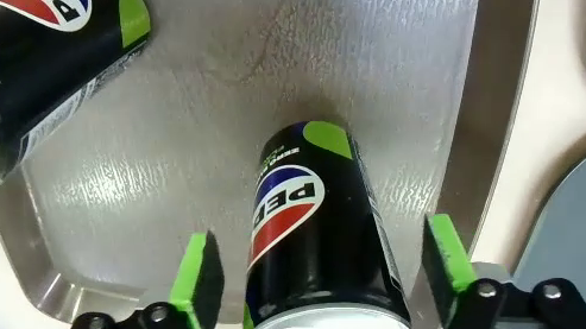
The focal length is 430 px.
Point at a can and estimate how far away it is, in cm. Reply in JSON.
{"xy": [326, 318], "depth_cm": 10.6}
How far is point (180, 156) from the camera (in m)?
0.22
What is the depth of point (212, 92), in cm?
20.4
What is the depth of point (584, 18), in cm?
18.9
